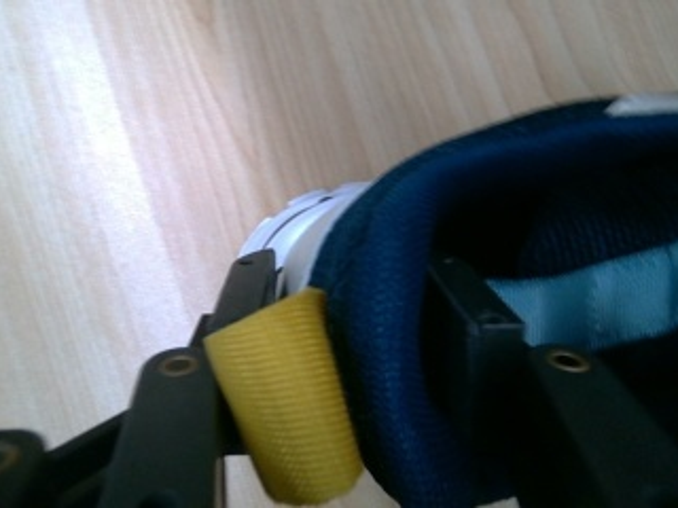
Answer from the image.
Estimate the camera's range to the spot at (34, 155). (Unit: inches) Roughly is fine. 6 inches
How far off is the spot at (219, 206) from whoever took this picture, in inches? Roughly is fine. 6 inches
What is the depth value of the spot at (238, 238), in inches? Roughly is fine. 6 inches
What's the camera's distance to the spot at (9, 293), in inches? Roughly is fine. 6 inches
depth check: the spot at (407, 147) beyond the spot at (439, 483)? Yes
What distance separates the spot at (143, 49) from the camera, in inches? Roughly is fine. 6 inches
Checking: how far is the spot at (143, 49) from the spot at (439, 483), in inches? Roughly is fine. 6 inches
